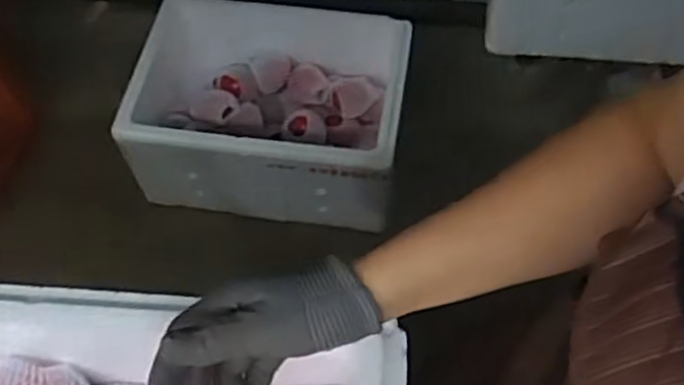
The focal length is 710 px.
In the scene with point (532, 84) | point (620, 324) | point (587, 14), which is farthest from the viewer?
point (532, 84)

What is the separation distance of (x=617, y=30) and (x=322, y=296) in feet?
3.29

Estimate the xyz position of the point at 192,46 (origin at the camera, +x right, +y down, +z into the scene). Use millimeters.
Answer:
(-301, -294, 1427)

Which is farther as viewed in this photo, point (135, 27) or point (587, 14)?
point (135, 27)

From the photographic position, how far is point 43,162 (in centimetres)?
159.4

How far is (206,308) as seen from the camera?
40.7cm

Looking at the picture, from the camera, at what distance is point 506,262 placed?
42.0cm

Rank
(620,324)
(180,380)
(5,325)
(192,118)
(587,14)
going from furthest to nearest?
(192,118)
(587,14)
(5,325)
(180,380)
(620,324)

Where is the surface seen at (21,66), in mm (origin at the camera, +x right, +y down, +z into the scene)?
(-707, -278, 1569)

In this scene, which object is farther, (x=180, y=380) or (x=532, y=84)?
(x=532, y=84)

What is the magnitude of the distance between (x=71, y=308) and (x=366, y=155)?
803mm

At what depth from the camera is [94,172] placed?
65.32 inches

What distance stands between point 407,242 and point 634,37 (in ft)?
3.17

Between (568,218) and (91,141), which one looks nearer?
(568,218)

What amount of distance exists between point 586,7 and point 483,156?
47.7 cm

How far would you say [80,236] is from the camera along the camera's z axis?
5.262ft

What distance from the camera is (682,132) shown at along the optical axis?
1.280ft

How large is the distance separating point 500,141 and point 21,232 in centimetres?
106.4

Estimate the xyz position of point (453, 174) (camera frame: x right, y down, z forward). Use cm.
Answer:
(24.6, -4.1, 157.2)

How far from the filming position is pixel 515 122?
1.57m

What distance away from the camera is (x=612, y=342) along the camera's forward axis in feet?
0.96

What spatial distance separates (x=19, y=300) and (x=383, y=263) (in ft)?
0.85

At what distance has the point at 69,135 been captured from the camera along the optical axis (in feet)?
5.36
